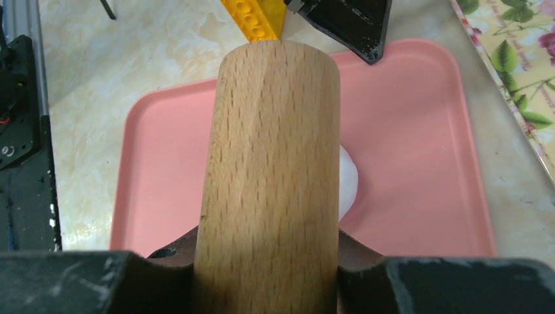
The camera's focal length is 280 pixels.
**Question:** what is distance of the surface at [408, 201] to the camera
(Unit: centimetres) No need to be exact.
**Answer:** 20

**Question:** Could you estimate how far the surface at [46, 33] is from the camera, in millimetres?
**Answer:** 410

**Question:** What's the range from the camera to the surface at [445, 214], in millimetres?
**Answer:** 194

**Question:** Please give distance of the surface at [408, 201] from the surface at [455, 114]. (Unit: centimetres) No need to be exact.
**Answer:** 7

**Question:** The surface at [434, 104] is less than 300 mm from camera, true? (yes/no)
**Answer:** Yes

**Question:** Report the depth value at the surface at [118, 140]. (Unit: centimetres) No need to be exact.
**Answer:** 31

